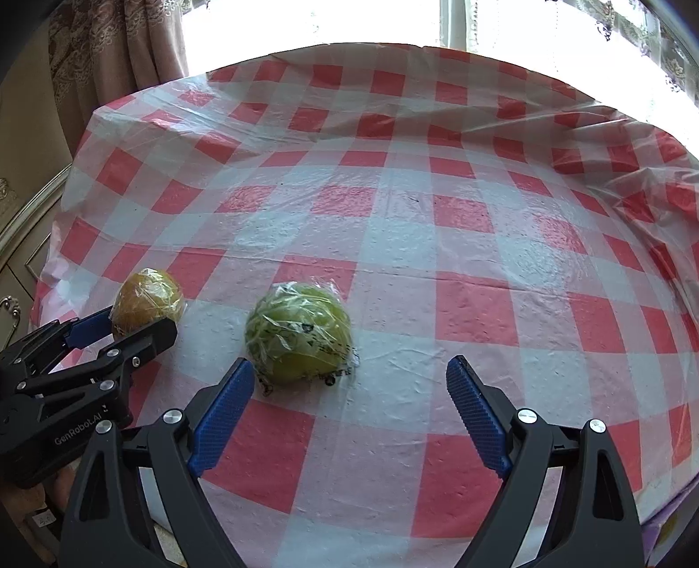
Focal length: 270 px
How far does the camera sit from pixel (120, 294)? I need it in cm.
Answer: 12.5
